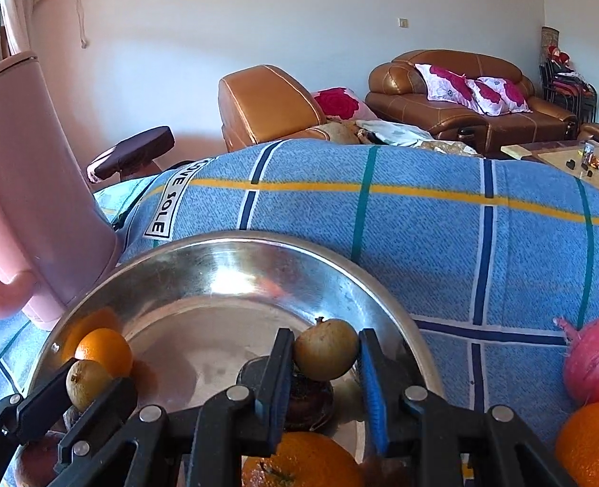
Tell me the distance from the camera to the spot at <101, 123>.

170.3 cm

Determine whether the spot at <456, 96> or the spot at <366, 445> is closer to the camera.

the spot at <366, 445>

How far off is the spot at <420, 372> from whoever took this picture?

9.8 cm

What's the range from the camera to the spot at <188, 175>?

23.0 cm

Can you tell how far the spot at <507, 392> is from the camera?

10.5 cm

Estimate depth: the spot at <524, 64>.

221.8 cm

What's the straight distance from the spot at <420, 372> over to the spot at <524, 64>?

404.3 cm

